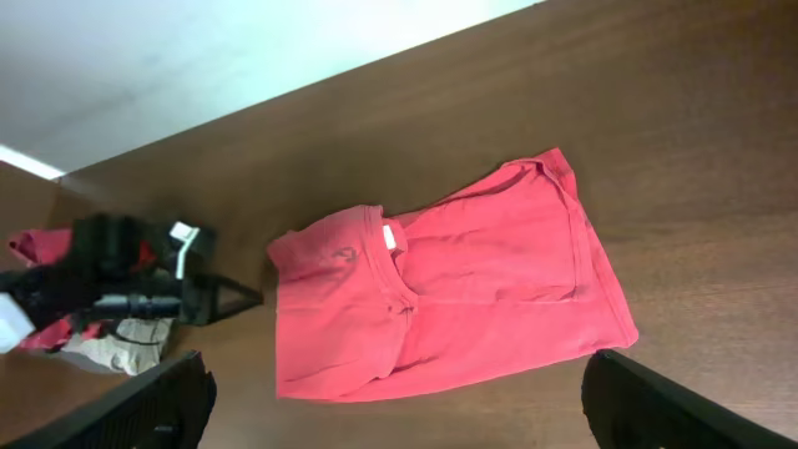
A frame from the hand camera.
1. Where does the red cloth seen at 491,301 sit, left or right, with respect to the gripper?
right
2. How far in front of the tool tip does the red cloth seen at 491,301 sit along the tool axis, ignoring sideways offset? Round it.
35cm
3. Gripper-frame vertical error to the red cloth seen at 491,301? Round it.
down 23cm
